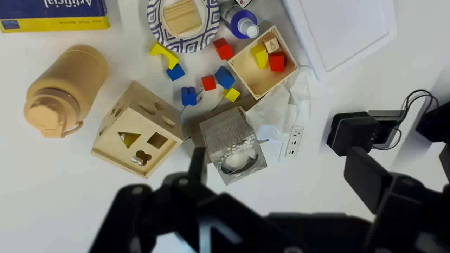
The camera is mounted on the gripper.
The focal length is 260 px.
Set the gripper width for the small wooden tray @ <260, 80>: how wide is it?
5.5 in
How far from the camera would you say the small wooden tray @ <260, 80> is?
27.2 in
